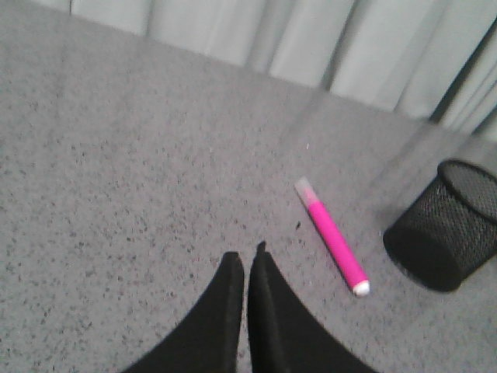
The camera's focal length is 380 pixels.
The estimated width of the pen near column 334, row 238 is 1.7 cm.
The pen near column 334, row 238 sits 34.0 cm from the camera.
